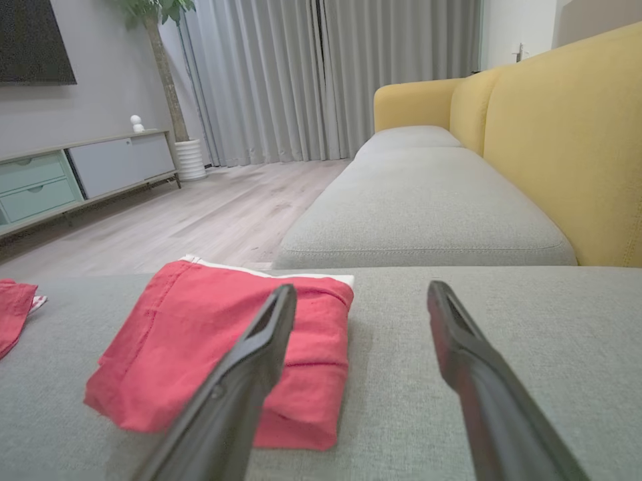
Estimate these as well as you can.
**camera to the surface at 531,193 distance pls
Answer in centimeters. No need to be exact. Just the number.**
79

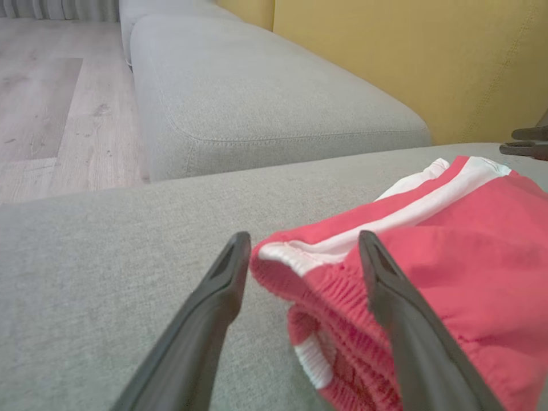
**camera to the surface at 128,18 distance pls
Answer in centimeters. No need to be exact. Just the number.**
130

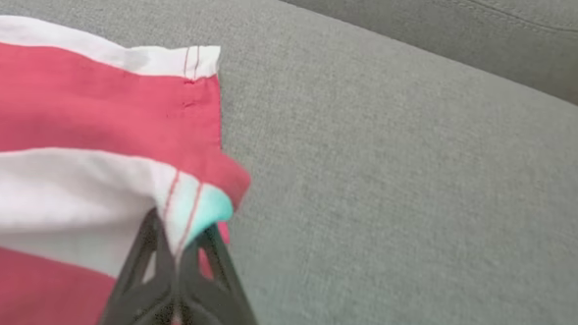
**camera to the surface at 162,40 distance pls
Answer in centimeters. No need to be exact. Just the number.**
26

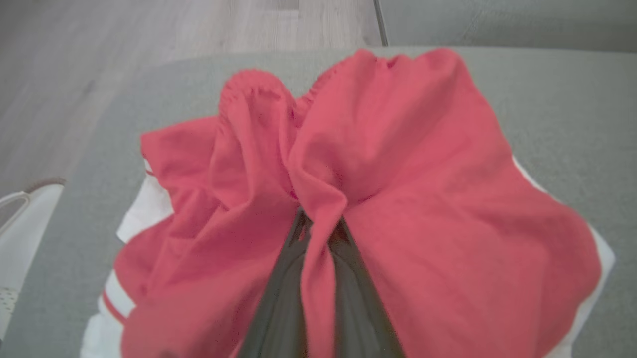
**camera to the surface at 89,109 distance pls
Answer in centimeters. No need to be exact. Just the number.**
71

